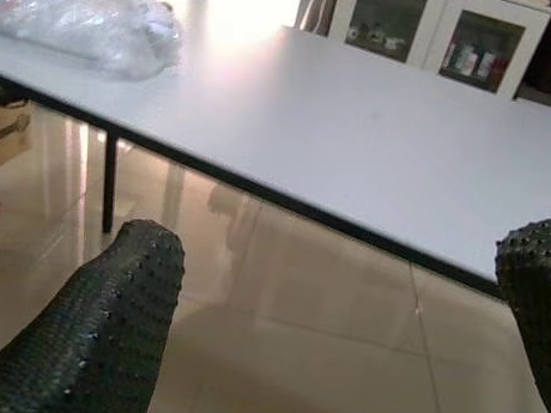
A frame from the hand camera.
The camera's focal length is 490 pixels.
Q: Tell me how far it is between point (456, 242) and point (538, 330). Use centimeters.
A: 28.3 cm
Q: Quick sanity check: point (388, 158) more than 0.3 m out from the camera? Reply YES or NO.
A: YES
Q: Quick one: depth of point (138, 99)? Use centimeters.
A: 46.0 cm
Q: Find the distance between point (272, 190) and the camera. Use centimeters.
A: 37.1 cm
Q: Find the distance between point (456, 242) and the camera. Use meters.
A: 0.352 m
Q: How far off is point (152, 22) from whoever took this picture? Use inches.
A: 22.3 in
